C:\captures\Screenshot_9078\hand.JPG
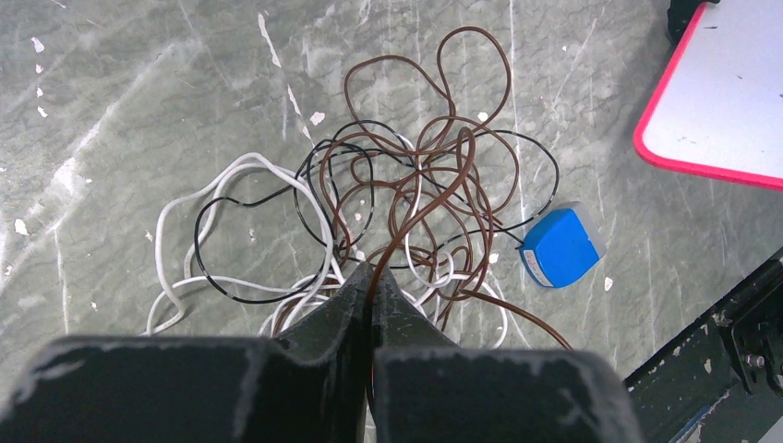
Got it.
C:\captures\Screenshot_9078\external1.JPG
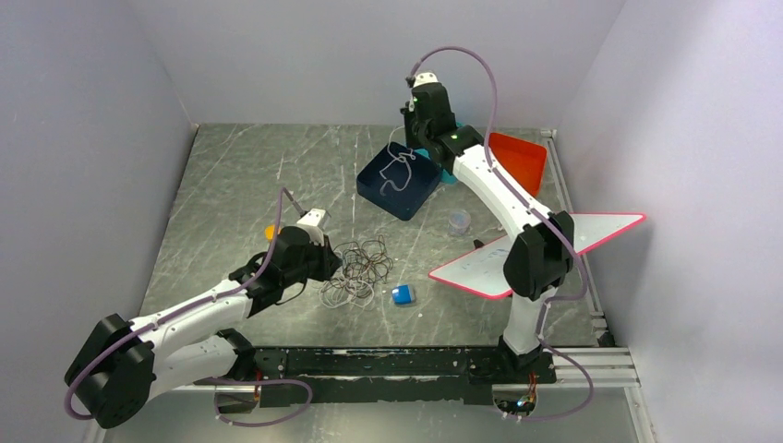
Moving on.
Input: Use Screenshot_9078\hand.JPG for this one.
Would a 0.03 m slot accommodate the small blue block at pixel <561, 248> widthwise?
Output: no
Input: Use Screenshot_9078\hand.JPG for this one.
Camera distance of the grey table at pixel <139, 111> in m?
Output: approximately 0.192 m
